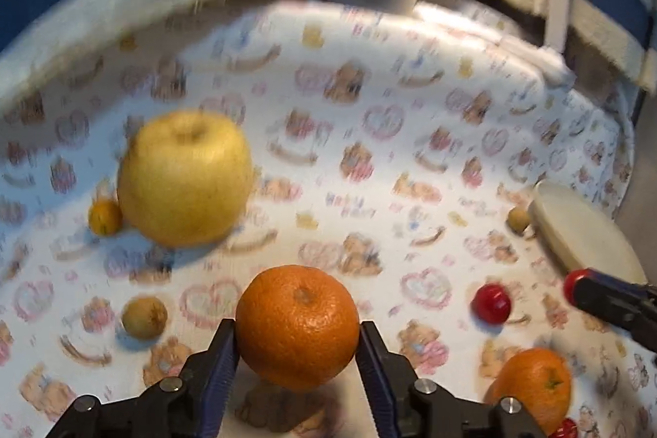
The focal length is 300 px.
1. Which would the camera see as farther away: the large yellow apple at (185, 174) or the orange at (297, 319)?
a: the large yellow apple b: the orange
a: the large yellow apple
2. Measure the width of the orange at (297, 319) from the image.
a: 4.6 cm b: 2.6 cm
a: 4.6 cm
